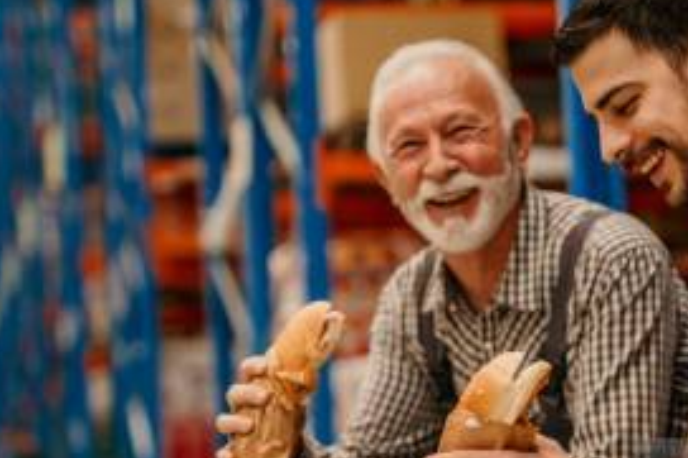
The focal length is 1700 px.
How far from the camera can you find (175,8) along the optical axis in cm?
923

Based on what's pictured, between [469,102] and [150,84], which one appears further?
[150,84]

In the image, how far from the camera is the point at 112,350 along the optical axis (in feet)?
31.8

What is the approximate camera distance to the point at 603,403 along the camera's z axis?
2569mm

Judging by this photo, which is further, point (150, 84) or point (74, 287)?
point (74, 287)

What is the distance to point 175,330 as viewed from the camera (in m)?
11.9

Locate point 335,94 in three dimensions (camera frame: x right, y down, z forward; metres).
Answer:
(-0.03, -0.43, 5.52)

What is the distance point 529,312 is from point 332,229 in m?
3.94

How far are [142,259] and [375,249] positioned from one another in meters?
2.09

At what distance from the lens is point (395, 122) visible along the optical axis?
298cm

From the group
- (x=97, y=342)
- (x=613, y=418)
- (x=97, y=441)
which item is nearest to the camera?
(x=613, y=418)

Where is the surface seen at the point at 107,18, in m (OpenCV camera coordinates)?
(-1.29, -1.15, 9.64)

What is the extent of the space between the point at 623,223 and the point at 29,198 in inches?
528

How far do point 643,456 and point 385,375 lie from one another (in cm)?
74

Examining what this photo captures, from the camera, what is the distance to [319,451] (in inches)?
115

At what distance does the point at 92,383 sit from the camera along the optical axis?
12.8 m

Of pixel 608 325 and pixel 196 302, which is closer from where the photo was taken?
pixel 608 325

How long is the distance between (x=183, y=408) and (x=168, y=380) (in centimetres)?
24

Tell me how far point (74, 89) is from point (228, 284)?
14.7 feet

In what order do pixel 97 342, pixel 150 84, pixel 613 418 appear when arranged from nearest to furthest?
pixel 613 418 < pixel 150 84 < pixel 97 342

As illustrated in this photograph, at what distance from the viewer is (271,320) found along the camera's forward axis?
649 centimetres

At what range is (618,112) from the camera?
2.16m

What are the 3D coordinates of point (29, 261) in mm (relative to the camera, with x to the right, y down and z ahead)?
(-2846, 307, 15791)
